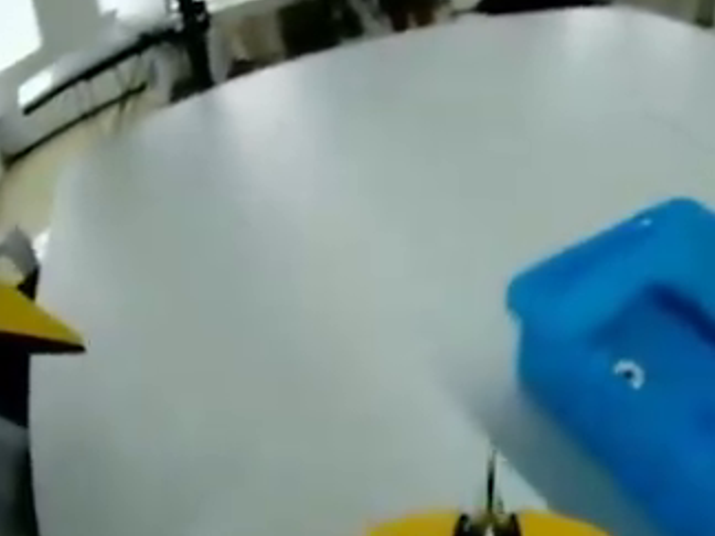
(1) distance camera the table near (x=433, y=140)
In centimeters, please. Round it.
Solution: About 38 centimeters.
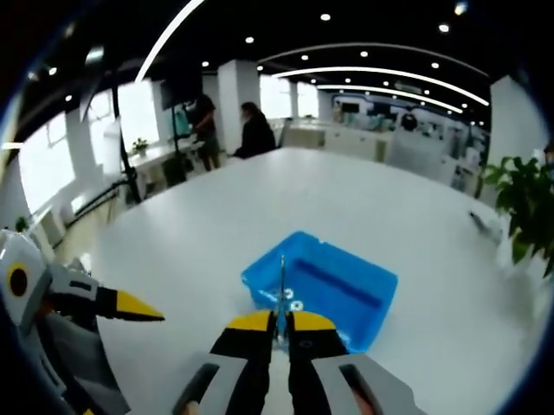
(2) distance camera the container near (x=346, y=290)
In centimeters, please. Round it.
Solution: About 24 centimeters.
